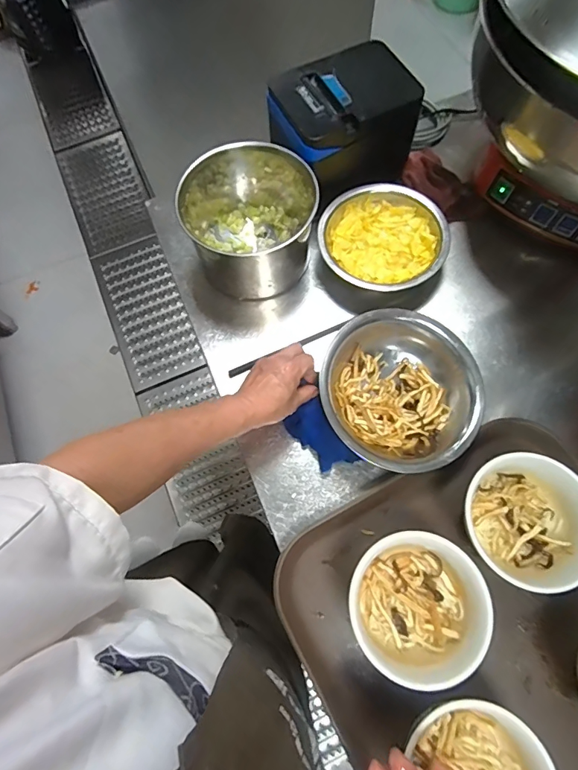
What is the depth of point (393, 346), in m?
0.477
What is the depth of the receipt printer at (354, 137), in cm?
59.2
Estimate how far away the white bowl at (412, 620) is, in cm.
42.7
